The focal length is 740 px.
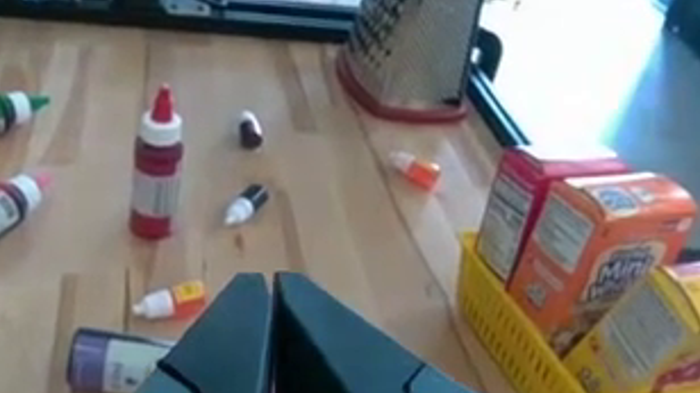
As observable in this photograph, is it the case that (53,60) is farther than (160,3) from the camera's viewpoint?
No

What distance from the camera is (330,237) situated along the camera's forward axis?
1.935ft

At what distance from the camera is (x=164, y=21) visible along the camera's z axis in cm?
82.3

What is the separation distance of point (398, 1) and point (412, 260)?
0.28 m

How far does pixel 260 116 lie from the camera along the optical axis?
716mm

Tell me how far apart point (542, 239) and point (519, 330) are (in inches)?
2.39

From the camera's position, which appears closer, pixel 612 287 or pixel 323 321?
pixel 323 321

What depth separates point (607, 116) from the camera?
2878 millimetres

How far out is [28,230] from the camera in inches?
20.18

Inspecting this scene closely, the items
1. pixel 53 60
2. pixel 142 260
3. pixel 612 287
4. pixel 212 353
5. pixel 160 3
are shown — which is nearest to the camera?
pixel 212 353

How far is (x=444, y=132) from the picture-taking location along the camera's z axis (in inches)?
30.20

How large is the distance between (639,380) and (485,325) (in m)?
0.11

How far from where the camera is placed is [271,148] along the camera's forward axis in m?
0.68

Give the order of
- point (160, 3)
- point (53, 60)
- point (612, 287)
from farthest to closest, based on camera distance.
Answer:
point (160, 3) → point (53, 60) → point (612, 287)

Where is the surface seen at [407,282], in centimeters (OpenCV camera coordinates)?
(4.0, 6.4, 56.8)

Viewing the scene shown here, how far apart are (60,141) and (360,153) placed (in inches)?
10.76

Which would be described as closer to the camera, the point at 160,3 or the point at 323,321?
the point at 323,321

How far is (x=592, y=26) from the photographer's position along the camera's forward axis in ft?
11.93

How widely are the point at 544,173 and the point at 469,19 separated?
29.7 cm

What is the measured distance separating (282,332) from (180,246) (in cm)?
46.6

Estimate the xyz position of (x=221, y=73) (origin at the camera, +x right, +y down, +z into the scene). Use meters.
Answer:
(-0.137, -0.130, 0.770)

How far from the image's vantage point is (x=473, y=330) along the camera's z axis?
1.774 feet

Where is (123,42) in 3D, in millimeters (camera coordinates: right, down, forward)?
(-249, -171, 783)
